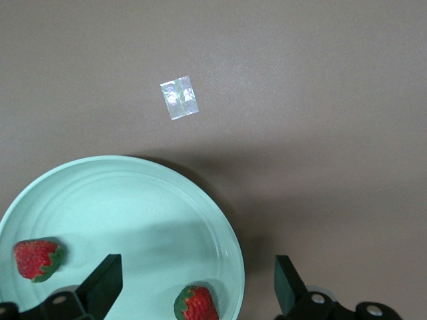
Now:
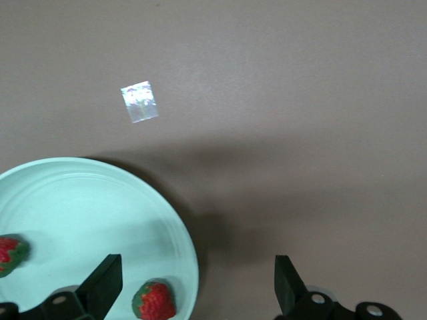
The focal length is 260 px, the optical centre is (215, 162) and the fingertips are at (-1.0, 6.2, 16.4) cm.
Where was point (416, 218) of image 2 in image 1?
out of view
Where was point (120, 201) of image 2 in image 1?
[159, 201]
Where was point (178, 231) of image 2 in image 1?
[220, 231]
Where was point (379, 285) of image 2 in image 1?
out of view
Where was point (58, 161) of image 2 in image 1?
[99, 160]
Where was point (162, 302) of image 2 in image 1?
[206, 306]
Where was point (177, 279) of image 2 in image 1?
[219, 283]
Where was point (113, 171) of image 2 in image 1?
[153, 169]
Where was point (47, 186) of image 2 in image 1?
[85, 187]
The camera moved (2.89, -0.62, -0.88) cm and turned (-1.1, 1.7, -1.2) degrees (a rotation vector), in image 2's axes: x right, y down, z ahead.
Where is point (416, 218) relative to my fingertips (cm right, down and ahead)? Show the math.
In image 1: out of view, so can't triangulate
Depth ~ 23.8 cm
Right of the camera ~ 18.7 cm
Down from the camera ~ 5.2 cm
From the fingertips = (right, down, depth) - fingertips = (18.7, 5.2, 23.8) - (-1.0, 6.2, 16.4) = (19.7, -1.0, 7.4) cm
Between the fingers? no
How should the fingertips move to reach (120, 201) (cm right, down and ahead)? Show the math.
In image 1: (159, 201)
Lens distortion: small
With the camera's turn undone = (159, 201) rotated by (1.1, -1.7, 1.2) degrees = (150, 195)
Parallax in x = 150 - 120 = 30 px
Pixels from centre = 150 - 215 = -65 px
Depth = (focal length * move right - pixels from centre * move ahead) / parallax = (260 * 2.89 - (-65) * (-0.88)) / 30 = (751.4 - 57.2) / 30 = 694.2 / 30 = 23.1 cm
Right of the camera = (x - centre x) * depth / focal length = (120 - 215) * 23.1 / 260 = -8.4 cm
Down from the camera = (y - centre y) * depth / focal length = (201 - 162) * 23.1 / 260 = 3.5 cm
From the fingertips = (right, down, depth) - fingertips = (-8.4, 3.5, 23.1) - (-1.0, 6.2, 16.4) = (-7.4, -2.7, 6.7) cm
Between the fingers? no
